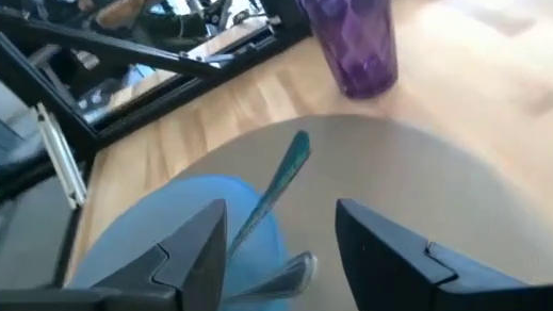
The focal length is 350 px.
* **viewer distance to the purple cup at (347, 22):** 12 in.
* **nearer the camera, the point at (441, 43) or the point at (357, 166):** The point at (357, 166).
* **estimated 3D distance, the point at (215, 300) to the purple cup at (347, 22):** 11 in.
* **lens-to-point at (10, 123) distance:** 130 in.
* **the point at (387, 86) depth (from camera):** 14 in.
* **extra depth of the point at (126, 34) over the point at (461, 258):** 52 in.
* **the point at (215, 300) z distance from camera:** 3 in.
* **dist the point at (357, 166) to the point at (387, 86):** 4 in.
